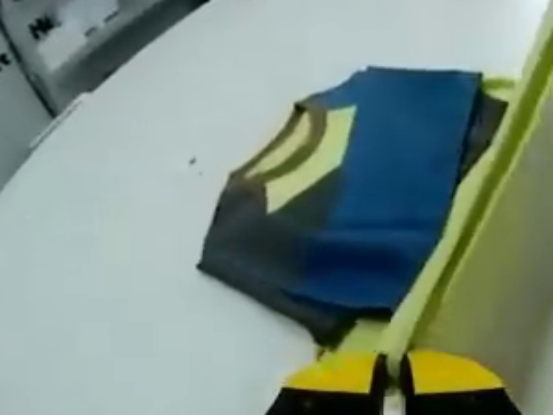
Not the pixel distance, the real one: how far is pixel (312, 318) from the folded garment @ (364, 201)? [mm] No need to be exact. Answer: 115 millimeters
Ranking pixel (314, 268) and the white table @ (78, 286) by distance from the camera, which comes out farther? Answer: the white table @ (78, 286)
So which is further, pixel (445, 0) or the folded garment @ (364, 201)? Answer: pixel (445, 0)
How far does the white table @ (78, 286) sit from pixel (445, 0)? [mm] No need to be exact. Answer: 697 millimeters
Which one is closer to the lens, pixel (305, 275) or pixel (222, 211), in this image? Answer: pixel (305, 275)
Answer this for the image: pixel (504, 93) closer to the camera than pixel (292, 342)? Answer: no
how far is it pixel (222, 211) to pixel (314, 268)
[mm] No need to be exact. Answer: 133 millimeters
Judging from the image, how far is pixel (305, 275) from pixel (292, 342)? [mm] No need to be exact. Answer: 53 millimeters
